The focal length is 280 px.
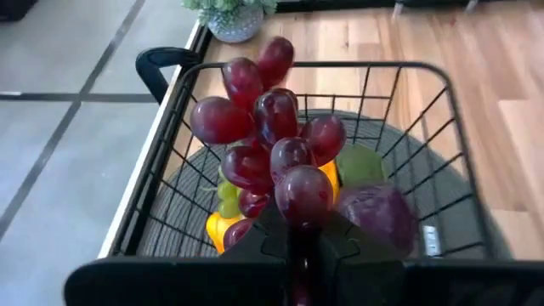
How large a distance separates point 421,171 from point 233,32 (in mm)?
326

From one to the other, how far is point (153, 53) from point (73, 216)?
4.344 feet

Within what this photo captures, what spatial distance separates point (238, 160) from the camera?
0.399 ft

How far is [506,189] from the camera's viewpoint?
0.280 metres

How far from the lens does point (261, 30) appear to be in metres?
0.468

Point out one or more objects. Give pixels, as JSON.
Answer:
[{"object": "black wire basket", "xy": [425, 127]}]

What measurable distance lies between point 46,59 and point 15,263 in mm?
1527

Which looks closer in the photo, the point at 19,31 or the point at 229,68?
the point at 229,68

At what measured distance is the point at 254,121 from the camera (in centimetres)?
12.2

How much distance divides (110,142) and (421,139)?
1.654m

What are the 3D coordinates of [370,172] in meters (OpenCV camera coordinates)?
(0.091, 0.016, 0.260)

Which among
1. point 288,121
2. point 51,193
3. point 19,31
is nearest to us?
point 288,121

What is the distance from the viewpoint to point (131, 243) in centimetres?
29.6

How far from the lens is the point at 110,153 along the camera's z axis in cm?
151.2

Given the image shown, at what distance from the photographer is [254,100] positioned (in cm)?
12.5

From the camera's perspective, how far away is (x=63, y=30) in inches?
86.36

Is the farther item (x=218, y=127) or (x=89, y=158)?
(x=89, y=158)

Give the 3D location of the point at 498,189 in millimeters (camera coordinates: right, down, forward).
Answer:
(231, 36, 280)
